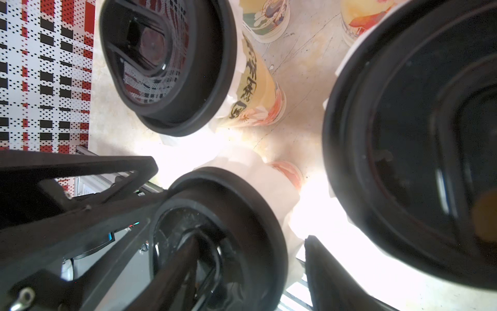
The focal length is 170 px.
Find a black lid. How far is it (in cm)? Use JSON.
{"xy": [169, 43], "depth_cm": 8.1}
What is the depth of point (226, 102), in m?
0.102
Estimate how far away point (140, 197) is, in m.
0.103
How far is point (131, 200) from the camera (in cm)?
9.9
